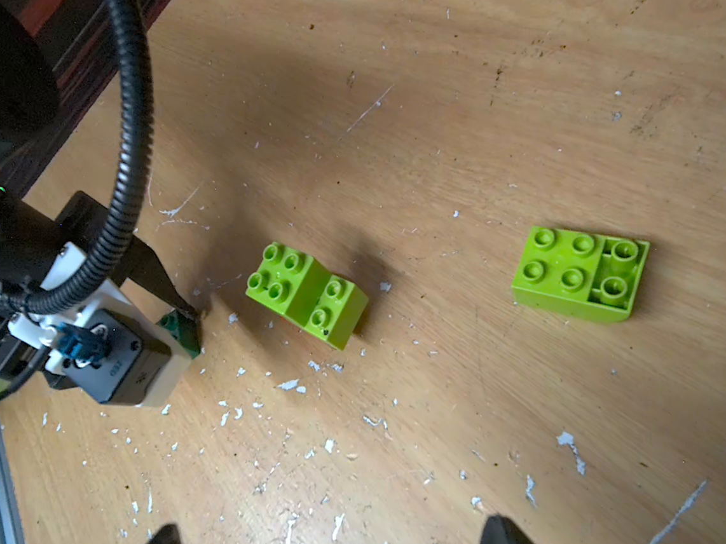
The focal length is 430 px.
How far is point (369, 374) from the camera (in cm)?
24.0
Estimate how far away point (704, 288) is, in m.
0.18
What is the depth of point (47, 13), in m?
0.61
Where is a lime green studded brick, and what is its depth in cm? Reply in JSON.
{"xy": [318, 300], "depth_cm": 22.6}
